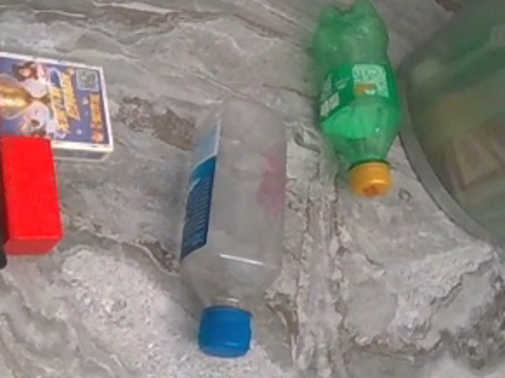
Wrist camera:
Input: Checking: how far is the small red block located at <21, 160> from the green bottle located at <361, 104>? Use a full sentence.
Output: The segment joining the small red block located at <21, 160> and the green bottle located at <361, 104> has a length of 259 mm.
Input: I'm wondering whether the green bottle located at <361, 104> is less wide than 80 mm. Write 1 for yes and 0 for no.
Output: 1
